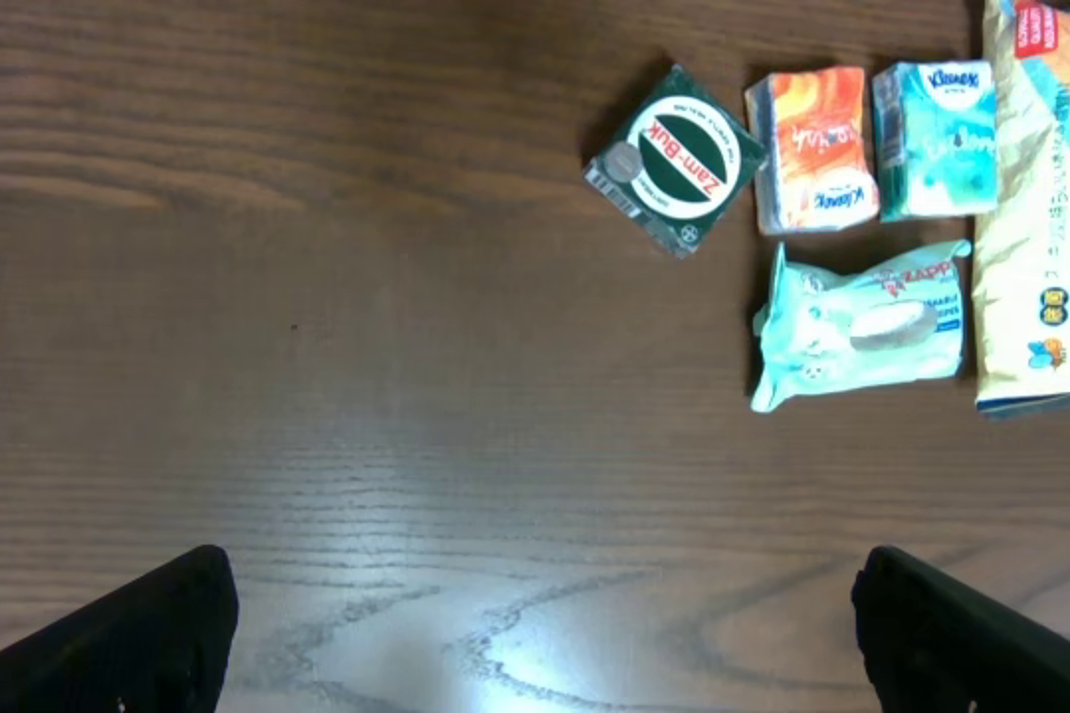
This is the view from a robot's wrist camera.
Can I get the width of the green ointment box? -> 6.0 centimeters
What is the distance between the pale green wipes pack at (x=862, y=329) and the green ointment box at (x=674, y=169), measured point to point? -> 11.6 centimeters
